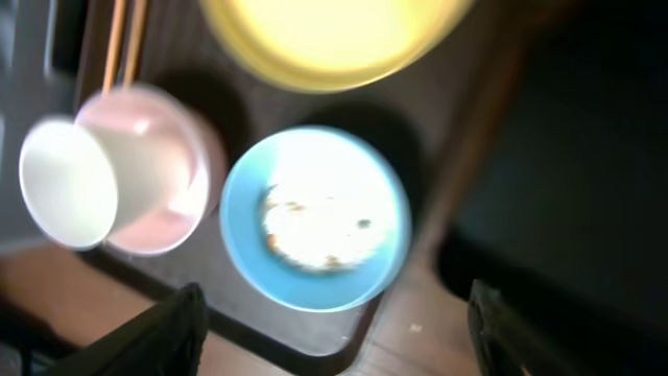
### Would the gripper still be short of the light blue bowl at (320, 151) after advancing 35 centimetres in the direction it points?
no

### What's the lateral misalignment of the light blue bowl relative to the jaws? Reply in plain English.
That's 0.8 centimetres to the left.

